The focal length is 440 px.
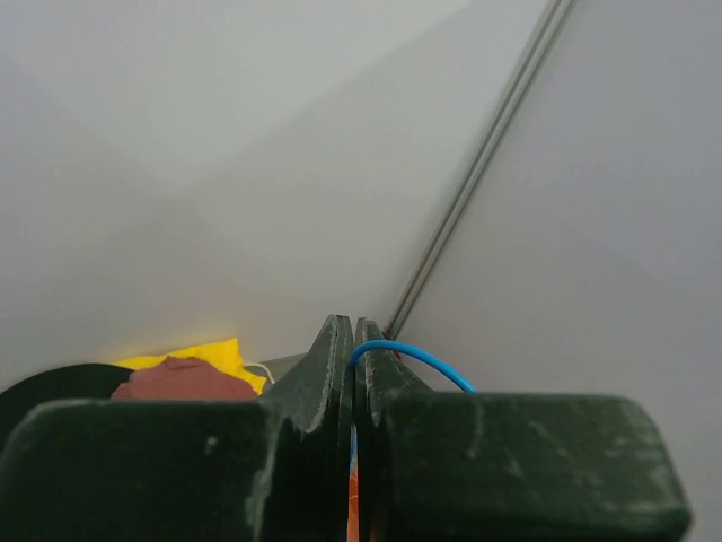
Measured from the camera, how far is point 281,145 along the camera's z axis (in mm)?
632

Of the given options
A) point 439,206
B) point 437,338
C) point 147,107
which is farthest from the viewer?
point 437,338

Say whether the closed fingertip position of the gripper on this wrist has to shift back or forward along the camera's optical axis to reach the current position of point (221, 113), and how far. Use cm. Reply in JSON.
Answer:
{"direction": "forward", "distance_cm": 40.9}

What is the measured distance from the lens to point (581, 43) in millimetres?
721

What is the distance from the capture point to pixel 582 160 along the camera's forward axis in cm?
73.0

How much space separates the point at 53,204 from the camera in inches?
20.28

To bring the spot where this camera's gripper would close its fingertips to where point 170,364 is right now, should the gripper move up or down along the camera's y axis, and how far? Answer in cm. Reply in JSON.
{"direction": "down", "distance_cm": 12.4}

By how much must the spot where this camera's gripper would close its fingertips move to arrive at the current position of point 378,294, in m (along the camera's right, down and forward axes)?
(0.040, 0.029, 0.852)

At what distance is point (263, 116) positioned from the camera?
23.29 inches

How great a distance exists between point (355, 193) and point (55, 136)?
0.437m

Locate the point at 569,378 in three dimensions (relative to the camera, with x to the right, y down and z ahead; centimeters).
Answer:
(36.3, 18.5, 77.2)

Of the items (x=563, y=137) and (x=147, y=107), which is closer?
(x=147, y=107)

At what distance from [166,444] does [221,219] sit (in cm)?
65.8

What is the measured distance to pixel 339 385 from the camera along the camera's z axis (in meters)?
0.088

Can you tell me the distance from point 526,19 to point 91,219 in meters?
0.731

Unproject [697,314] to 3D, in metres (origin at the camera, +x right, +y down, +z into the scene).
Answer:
(0.477, 0.058, 0.622)

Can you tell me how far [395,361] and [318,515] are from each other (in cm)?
4.4

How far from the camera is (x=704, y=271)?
2.010 feet

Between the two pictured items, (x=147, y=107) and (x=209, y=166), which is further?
(x=209, y=166)

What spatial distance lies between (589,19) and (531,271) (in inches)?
16.68

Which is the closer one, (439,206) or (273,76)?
(273,76)

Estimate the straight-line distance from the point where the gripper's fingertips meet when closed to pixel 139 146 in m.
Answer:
0.493

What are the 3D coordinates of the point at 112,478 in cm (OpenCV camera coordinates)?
(-1.7, 1.4, 3.1)

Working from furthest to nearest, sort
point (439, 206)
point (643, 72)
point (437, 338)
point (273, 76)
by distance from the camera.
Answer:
point (437, 338) → point (439, 206) → point (643, 72) → point (273, 76)

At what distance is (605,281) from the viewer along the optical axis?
2.347 ft

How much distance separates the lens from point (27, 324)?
23.09 inches

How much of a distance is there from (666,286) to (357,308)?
58.0 centimetres
